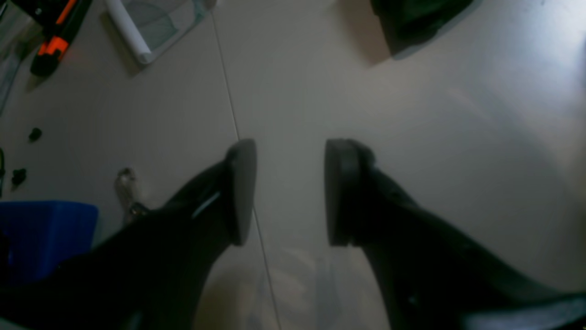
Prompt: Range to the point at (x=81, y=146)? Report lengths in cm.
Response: ~24.5 centimetres

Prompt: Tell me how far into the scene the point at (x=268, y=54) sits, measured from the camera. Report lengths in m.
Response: ~0.215 metres

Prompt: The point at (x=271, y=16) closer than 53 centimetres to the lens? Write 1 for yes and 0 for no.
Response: 1

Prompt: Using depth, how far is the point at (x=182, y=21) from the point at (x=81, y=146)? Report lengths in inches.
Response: ~6.4 inches

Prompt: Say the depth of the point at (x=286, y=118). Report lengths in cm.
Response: ~19.4 centimetres

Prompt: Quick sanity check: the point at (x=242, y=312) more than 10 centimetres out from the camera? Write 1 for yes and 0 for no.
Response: 1

